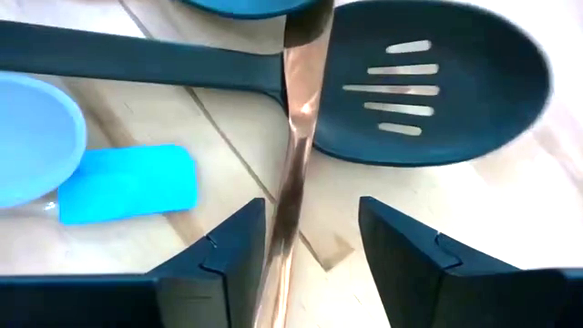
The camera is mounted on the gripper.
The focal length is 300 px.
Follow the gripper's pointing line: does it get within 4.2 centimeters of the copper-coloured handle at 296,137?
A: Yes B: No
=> A: Yes
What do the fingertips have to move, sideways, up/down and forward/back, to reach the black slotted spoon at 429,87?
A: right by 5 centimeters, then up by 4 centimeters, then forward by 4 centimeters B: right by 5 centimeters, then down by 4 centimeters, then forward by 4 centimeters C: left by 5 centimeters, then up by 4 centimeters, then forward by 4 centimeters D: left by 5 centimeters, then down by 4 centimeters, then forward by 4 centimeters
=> A: right by 5 centimeters, then up by 4 centimeters, then forward by 4 centimeters
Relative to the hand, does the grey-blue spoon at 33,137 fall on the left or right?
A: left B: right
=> A: left
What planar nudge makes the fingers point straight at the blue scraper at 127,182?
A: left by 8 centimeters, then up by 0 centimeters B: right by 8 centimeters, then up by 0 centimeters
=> A: left by 8 centimeters, then up by 0 centimeters
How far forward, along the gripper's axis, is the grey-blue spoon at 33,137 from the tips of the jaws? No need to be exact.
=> 2 centimeters
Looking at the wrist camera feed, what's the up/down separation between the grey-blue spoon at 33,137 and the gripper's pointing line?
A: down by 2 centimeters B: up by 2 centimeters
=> B: up by 2 centimeters
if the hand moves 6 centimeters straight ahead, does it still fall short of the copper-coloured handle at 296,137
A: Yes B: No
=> B: No
